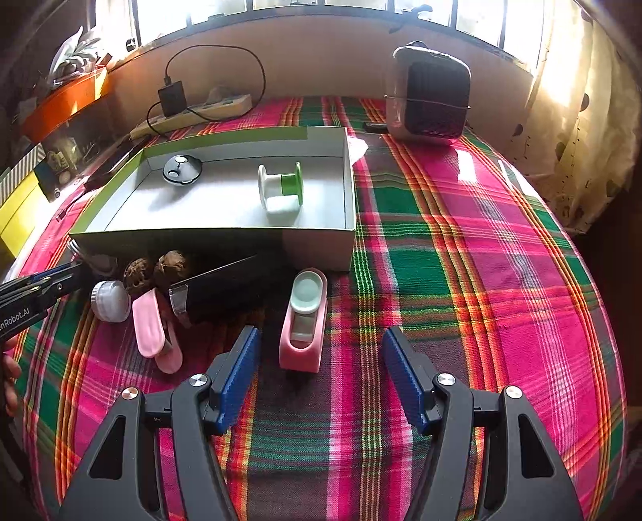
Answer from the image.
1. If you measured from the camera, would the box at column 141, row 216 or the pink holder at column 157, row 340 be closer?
The pink holder.
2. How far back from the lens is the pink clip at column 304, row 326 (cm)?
10.8cm.
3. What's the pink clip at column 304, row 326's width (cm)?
1.8cm.
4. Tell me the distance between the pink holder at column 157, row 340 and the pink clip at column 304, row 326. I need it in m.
0.073m.
